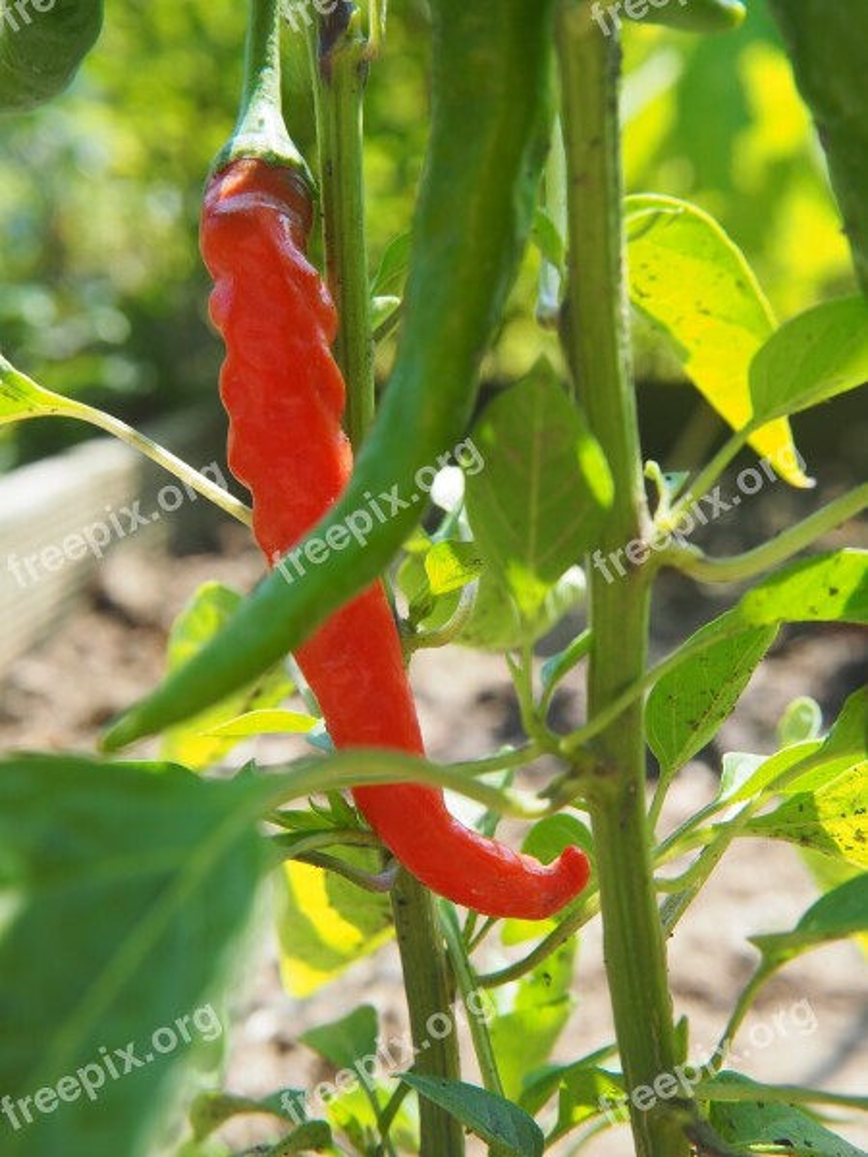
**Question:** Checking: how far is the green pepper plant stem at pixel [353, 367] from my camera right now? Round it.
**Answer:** 0.35 m

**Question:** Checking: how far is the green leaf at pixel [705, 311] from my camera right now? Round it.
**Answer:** 0.35 m

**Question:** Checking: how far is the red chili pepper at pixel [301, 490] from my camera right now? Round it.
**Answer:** 0.33 m

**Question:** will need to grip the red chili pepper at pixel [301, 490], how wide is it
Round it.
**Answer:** 0.02 m

